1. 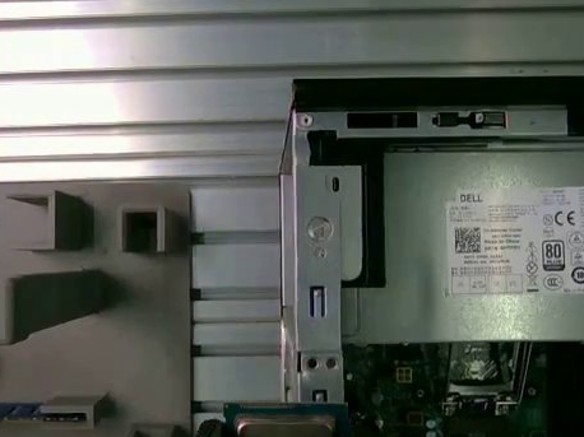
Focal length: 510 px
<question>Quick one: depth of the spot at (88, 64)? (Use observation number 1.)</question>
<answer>~36.2 cm</answer>
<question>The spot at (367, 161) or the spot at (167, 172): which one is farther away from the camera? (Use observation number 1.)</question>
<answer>the spot at (167, 172)</answer>
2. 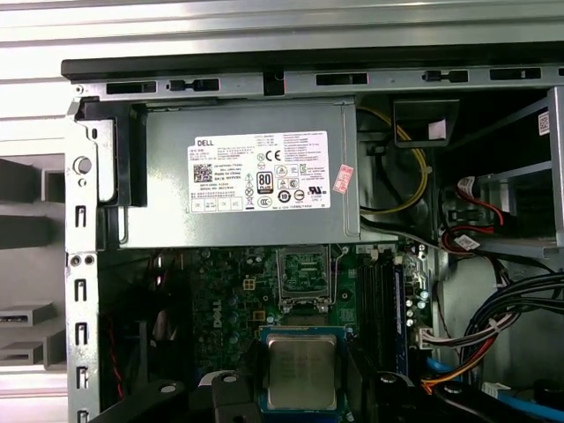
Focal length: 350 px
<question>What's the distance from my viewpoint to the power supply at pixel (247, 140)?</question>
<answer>~19.3 cm</answer>
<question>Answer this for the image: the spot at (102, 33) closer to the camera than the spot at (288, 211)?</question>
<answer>no</answer>
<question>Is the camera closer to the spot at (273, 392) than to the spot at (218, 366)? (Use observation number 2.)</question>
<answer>yes</answer>
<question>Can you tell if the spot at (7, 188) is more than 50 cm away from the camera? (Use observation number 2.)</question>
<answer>no</answer>
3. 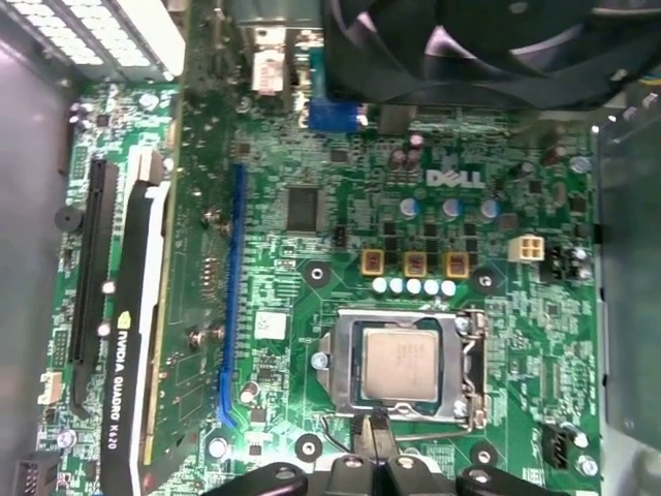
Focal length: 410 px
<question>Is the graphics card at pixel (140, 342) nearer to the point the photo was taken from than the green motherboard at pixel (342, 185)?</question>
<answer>yes</answer>
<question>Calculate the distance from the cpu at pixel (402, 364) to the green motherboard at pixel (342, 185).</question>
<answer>~8.3 cm</answer>
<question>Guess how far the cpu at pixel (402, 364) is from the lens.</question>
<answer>~17.3 cm</answer>
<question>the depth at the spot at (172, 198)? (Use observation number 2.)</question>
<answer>~19.3 cm</answer>
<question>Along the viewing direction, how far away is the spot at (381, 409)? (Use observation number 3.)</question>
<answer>~17.2 cm</answer>
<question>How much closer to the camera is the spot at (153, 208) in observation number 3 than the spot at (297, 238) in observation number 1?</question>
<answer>7.1 cm</answer>
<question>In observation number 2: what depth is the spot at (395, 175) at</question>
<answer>~34.3 cm</answer>
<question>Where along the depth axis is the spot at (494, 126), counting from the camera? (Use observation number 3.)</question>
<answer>~19.0 cm</answer>
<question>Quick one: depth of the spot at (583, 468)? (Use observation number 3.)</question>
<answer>~17.1 cm</answer>
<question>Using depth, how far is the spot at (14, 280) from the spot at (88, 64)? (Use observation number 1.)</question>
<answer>~20.8 cm</answer>
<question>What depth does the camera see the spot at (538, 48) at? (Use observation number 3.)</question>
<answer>~12.7 cm</answer>
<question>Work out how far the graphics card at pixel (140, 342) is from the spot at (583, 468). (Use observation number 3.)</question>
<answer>~18.2 cm</answer>
